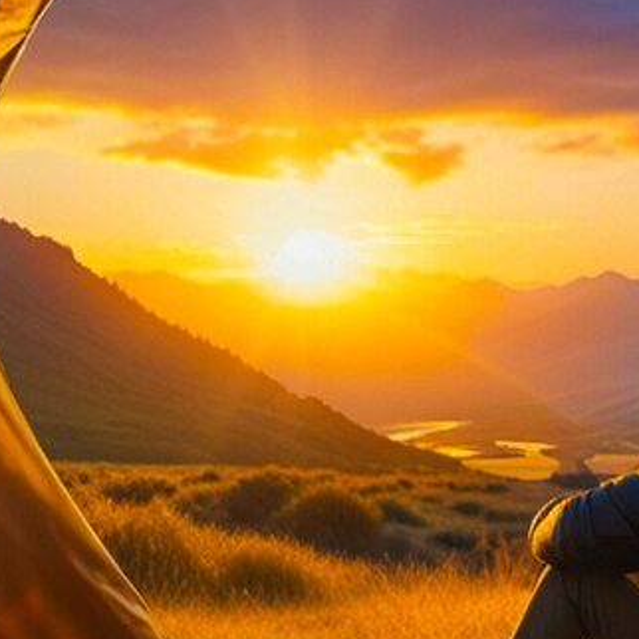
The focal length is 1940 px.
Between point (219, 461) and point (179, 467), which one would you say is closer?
point (179, 467)

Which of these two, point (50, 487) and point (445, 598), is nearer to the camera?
point (50, 487)

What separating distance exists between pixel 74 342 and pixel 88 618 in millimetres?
42910

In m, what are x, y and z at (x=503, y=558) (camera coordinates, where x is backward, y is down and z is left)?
(-11.39, 1.41, -1.09)

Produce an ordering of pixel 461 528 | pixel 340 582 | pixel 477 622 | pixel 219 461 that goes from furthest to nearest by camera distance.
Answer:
pixel 219 461, pixel 461 528, pixel 340 582, pixel 477 622

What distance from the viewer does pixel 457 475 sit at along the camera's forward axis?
27.8m

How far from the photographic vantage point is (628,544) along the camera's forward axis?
4.52m

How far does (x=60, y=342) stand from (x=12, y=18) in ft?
141

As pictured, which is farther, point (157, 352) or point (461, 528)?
point (157, 352)

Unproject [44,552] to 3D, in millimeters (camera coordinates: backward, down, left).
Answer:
(-4496, 541, 638)

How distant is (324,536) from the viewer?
1678cm

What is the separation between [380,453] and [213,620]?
26720 mm

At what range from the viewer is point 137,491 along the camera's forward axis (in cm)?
1988

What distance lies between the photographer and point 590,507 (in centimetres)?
457

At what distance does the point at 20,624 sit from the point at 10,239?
52251 mm

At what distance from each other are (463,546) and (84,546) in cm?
1492

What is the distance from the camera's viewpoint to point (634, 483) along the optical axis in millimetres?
4515

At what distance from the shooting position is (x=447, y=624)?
895 cm

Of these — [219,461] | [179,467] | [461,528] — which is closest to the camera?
[461,528]

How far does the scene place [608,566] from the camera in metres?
4.60

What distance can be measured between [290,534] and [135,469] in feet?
32.8

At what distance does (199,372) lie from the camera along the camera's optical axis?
4600 cm

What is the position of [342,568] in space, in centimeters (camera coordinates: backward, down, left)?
(-1176, 152, -14)
